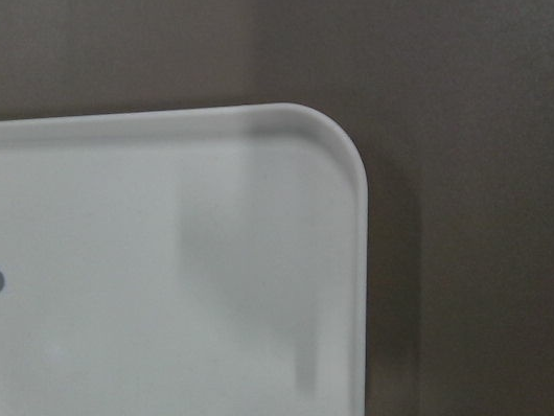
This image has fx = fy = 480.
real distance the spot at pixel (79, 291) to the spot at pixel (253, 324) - 8.7 cm
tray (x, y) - (167, 262)
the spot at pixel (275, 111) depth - 20.1 cm
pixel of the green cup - not visible
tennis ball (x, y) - not found
